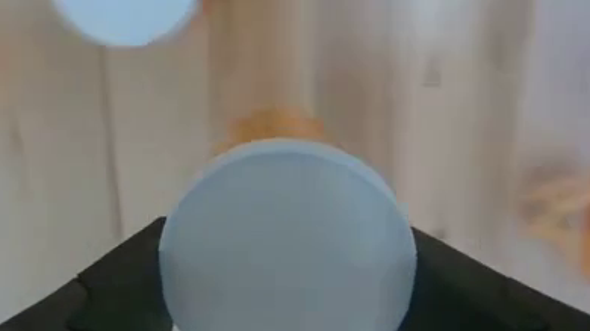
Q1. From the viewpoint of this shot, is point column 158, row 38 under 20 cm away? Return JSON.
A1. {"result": true}

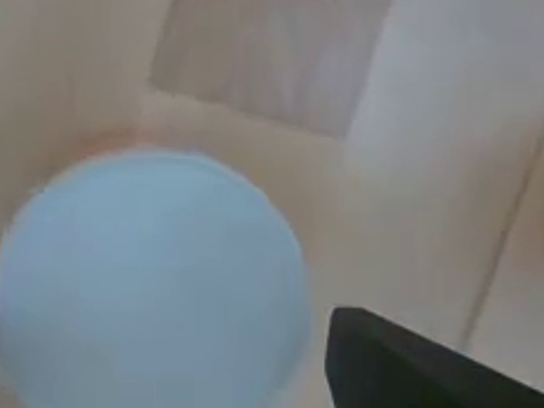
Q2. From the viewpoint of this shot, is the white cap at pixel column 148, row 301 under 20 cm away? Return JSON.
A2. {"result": true}

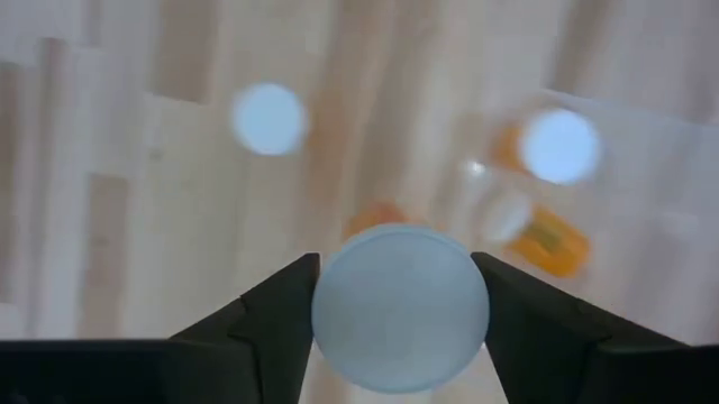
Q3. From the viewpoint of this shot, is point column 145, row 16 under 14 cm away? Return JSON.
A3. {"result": false}

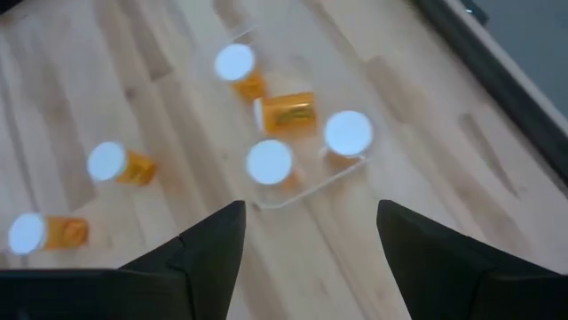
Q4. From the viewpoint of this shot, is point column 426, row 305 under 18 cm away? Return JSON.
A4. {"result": true}

